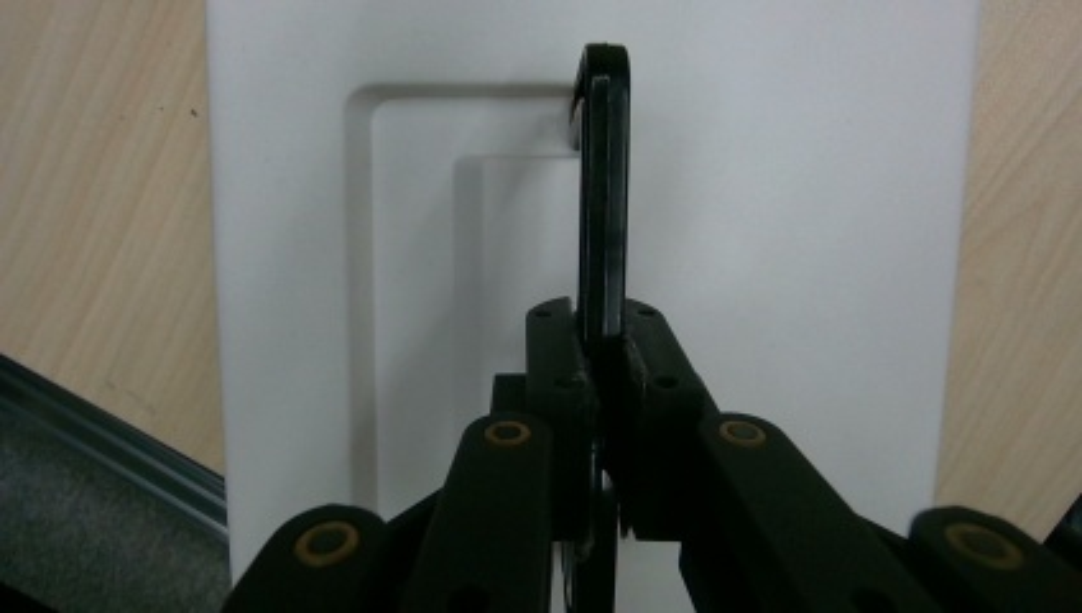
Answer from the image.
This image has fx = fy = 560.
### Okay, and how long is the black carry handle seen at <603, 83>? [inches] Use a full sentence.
The longest measurement of the black carry handle seen at <603, 83> is around 1.9 in.

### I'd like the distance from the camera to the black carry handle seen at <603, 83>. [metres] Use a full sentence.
The black carry handle seen at <603, 83> is at a depth of 0.088 m.

